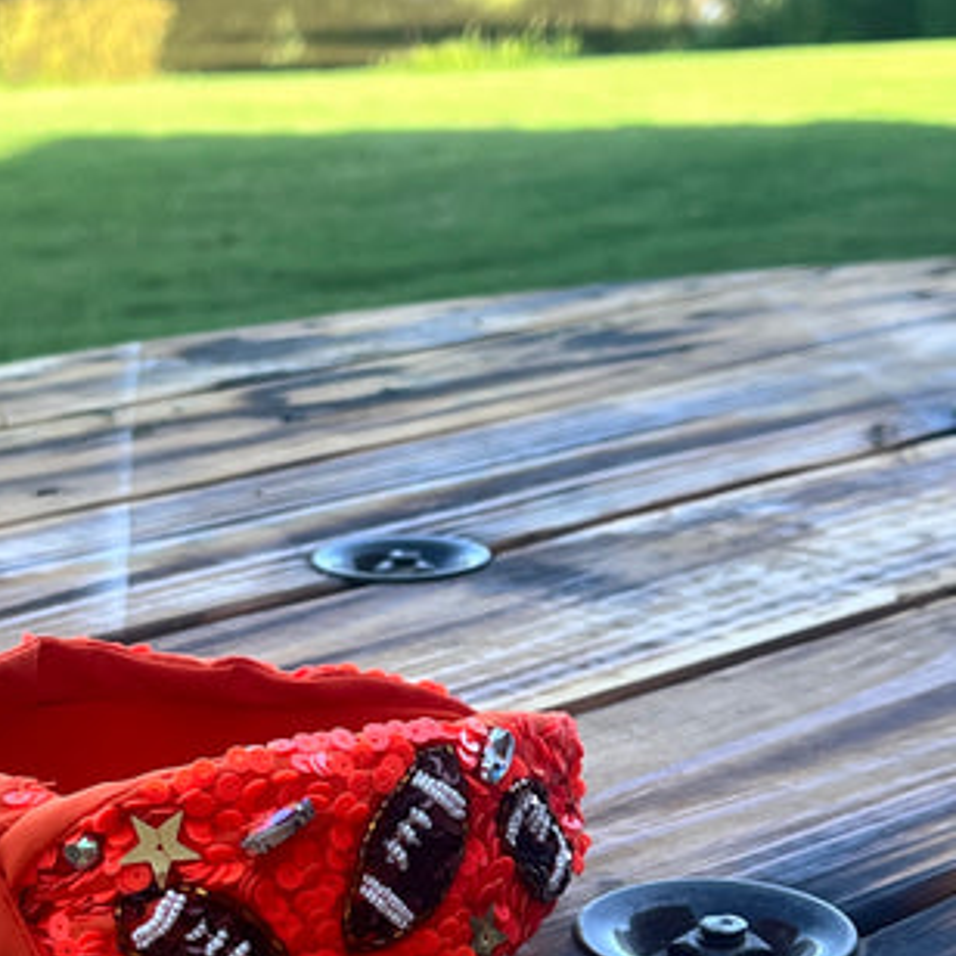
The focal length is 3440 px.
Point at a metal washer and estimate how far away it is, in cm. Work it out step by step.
Location: (706, 904)
Opposite edges: (575, 923), (855, 935)
Size in the image = sqrt((855 - 575)^2 + (935 - 923)^2) = 280 px
Physical size ≈ 5.8 cm
Depth = focal length * physical size / size in the image = 3440 * 5.8 / 280 = 71.3 cm
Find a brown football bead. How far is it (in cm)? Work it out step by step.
Location: (411, 852)
Opposite edges: (367, 948), (454, 749)
Size in the image = sqrt((454 - 367)^2 + (948 - 749)^2) = 217 px
Physical size ≈ 4.2 cm
Depth = focal length * physical size / size in the image = 3440 * 4.2 / 217 = 66.6 cm
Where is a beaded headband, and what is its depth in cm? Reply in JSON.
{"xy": [206, 839], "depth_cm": 65.5}
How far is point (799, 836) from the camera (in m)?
0.761
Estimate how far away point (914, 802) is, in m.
0.780
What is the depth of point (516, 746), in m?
0.690
